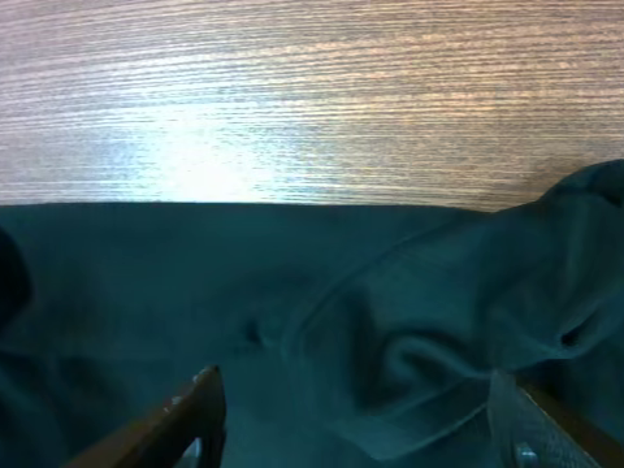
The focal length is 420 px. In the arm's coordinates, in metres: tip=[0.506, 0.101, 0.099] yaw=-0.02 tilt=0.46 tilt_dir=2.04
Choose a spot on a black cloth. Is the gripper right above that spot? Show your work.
Black cloth: at (358, 310)
Going straight down, the gripper lands at: (417, 304)
Gap right in the picture ≈ -0.029 m
Gap up in the picture ≈ -0.005 m
Picture right, in the arm's axes = (cos(yaw), sin(yaw)) = (cos(-0.02), sin(-0.02)) = (1.000, -0.020)
Picture up, in the arm's axes = (-sin(yaw), cos(yaw)) = (0.020, 1.000)
Move = gap right × picture right + gap up × picture up = -0.029 × (1.000, -0.020) + (-0.005) × (0.020, 1.000) = (-0.029, -0.004) m
Goal = tip + move = (0.506, 0.101) + (-0.029, -0.004) = (0.477, 0.097) m
Length of the move = √((-0.029)² + (-0.004)²) = 0.029 m
Lined up (within 0.02 m)? 0.029 ≥ 0.02, so no
